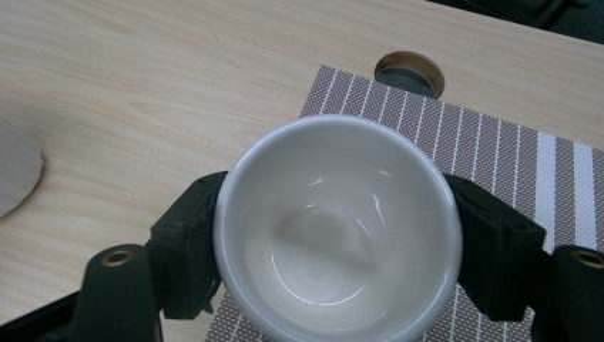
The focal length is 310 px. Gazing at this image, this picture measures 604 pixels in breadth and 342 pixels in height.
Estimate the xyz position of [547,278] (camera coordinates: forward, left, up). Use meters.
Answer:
(0.064, -0.051, -0.023)

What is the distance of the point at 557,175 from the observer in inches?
7.47

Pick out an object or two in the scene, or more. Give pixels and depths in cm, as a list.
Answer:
- striped brown-and-white woven placemat [499, 156]: 19.5 cm
- small white glazed ceramic cup [336, 228]: 10.3 cm

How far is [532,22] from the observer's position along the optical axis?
3.532 ft

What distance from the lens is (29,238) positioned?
0.545 ft

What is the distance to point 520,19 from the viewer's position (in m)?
1.08

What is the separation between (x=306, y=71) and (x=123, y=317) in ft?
0.64

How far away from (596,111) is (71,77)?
36.1 cm

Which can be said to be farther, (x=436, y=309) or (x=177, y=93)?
(x=177, y=93)

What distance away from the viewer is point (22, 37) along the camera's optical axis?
0.23m

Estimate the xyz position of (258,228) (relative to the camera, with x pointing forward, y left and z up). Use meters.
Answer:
(0.095, 0.013, -0.018)

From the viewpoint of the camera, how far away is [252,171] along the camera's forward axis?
8.7cm

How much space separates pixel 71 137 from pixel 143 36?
0.09 meters

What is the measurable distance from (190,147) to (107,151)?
50 millimetres

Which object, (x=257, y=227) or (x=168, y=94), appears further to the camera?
(x=168, y=94)

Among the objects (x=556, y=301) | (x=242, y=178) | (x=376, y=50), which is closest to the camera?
(x=556, y=301)

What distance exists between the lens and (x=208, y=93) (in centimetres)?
20.9

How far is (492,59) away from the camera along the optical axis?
0.23 m
